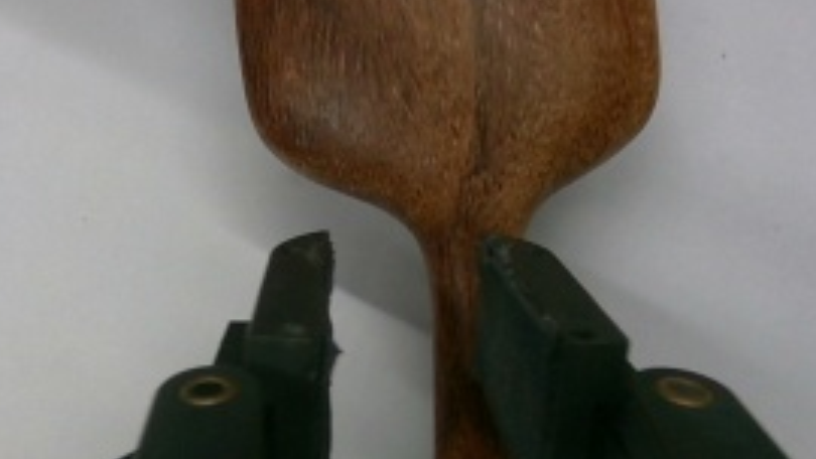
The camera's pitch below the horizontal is 72 deg.
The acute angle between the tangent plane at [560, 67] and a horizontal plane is 18 deg.
